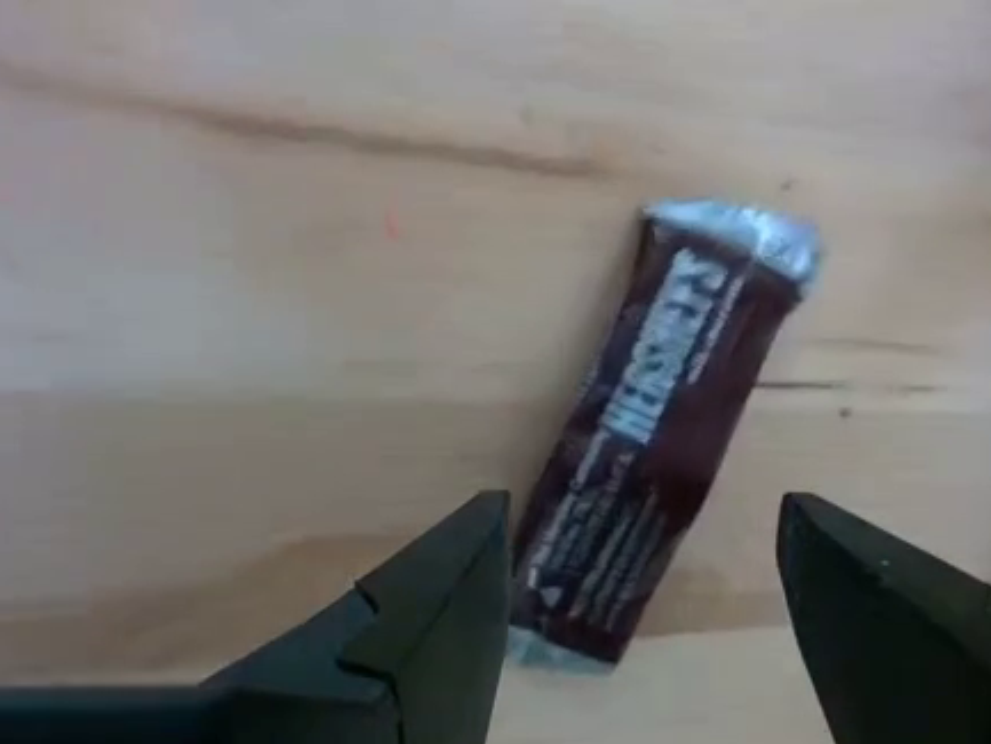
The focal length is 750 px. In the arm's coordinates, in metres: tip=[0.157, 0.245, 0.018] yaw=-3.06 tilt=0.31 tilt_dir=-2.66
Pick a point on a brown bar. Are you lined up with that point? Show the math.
Brown bar: pixel (646, 470)
Spot straight below the gripper: (625, 492)
Gap right in the picture: about 0.003 m
Gap up in the picture: about 0.004 m
Picture right, in the arm's axes = (cos(yaw), sin(yaw)) = (cos(-3.06), sin(-3.06)) = (-0.997, -0.082)
Picture up, in the arm's axes = (-sin(yaw), cos(yaw)) = (0.082, -0.997)
Move = gap right * picture right + gap up * picture up = 0.003 * (-0.997, -0.082) + 0.004 * (0.082, -0.997) = (-0.003, -0.004) m
Goal = tip + move = (0.157, 0.245) + (-0.003, -0.004) = (0.154, 0.241) m
Length of the move = sqrt((-0.003)^2 + (-0.004)^2) = 0.005 m
Lined up (within 0.02 m)? 0.005 < 0.02, so yes
